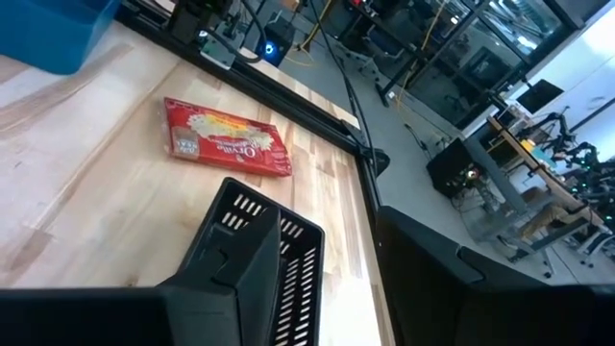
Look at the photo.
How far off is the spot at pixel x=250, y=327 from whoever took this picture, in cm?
Approx. 6.9cm.
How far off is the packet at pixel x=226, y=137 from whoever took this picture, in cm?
Approx. 39.5cm.
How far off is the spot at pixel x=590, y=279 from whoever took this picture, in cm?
Approx. 342.7cm.
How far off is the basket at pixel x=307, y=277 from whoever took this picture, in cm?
Approx. 28.3cm.
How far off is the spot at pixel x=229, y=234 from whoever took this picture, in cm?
Approx. 30.9cm.
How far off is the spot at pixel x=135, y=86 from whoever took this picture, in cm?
Approx. 38.1cm.
